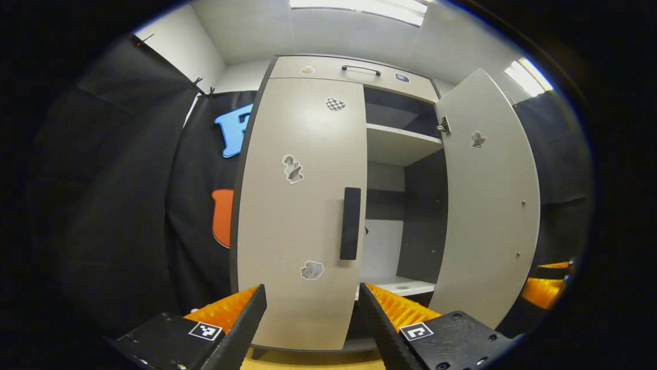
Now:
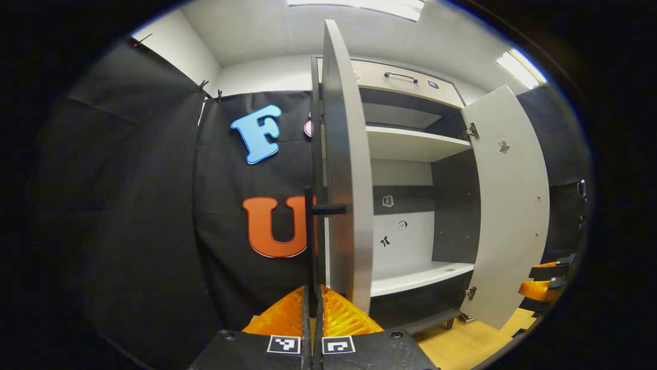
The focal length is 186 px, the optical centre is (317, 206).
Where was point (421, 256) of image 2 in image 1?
[383, 268]
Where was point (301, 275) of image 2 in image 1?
hidden
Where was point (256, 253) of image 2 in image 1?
[216, 242]
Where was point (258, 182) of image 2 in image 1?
[228, 175]
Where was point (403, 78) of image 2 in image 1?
[365, 71]
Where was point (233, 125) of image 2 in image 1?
[217, 120]
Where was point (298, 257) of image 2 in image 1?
hidden
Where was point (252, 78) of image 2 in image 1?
[247, 77]
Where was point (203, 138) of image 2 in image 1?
[189, 130]
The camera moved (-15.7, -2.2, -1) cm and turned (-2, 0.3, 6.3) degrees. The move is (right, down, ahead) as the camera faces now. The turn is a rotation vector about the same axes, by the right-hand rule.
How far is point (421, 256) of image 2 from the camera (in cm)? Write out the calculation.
Match in image 1: (383, 268)
Lens distortion: too large to triangulate
Depth by eye ≈ 66.2 cm
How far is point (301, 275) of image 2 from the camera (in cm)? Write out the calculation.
Match in image 1: hidden, so can't triangulate
Depth by eye ≈ 69.0 cm
